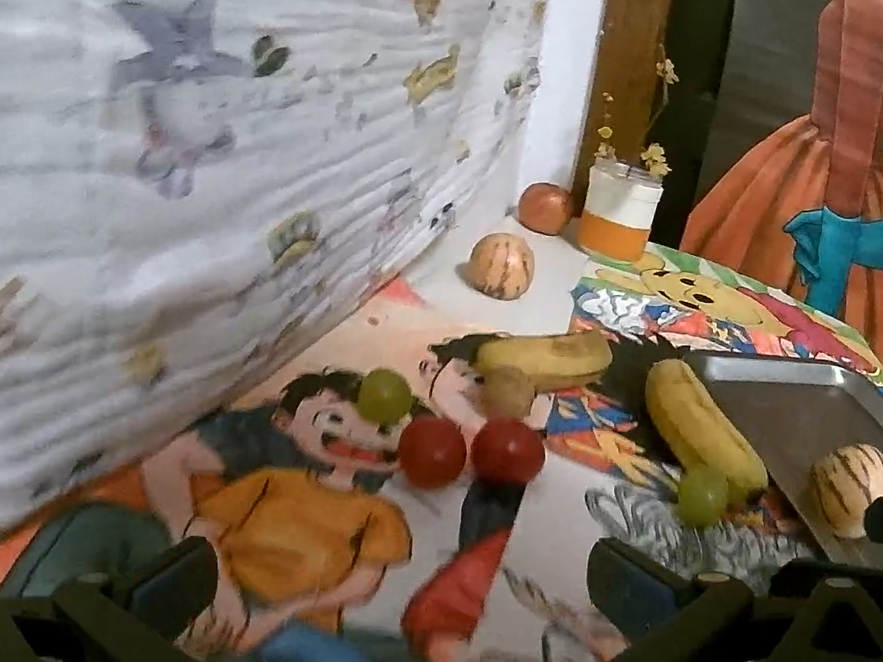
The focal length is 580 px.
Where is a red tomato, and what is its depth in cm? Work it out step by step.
Pixel: (434, 447)
Endpoints: (432, 416), (432, 488)
Span in the image = 488 − 416 = 72 px
Physical span ≈ 3.0 cm
Distance from the camera = focal length × physical span ÷ span in the image = 580 × 3.0 ÷ 72 = 24.2 cm
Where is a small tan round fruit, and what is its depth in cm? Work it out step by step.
Pixel: (507, 394)
Endpoints: (481, 392), (535, 393)
Span in the image = √((535 − 481)² + (393 − 392)²) = 54 px
Physical span ≈ 2.8 cm
Distance from the camera = focal length × physical span ÷ span in the image = 580 × 2.8 ÷ 54 = 30.1 cm
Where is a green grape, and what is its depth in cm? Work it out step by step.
Pixel: (386, 398)
Endpoints: (359, 389), (411, 406)
Span in the image = √((411 − 359)² + (406 − 389)²) = 55 px
Physical span ≈ 2.6 cm
Distance from the camera = focal length × physical span ÷ span in the image = 580 × 2.6 ÷ 55 = 27.4 cm
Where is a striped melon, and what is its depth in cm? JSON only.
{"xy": [856, 475], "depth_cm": 22.4}
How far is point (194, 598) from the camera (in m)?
0.116
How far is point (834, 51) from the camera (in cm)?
57.6
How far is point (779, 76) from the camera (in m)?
0.642
